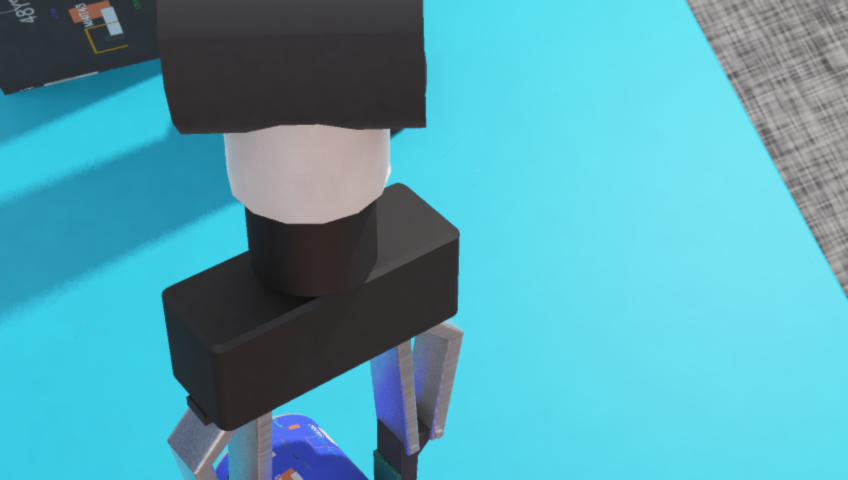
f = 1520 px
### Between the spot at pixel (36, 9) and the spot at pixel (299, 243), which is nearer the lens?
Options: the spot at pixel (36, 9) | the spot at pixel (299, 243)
the spot at pixel (299, 243)

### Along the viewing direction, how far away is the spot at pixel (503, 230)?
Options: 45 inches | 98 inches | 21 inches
45 inches

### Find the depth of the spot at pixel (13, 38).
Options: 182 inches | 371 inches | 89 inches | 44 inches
44 inches

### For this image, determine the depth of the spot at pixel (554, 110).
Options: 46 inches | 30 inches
46 inches

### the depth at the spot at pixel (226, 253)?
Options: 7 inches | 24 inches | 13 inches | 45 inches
45 inches

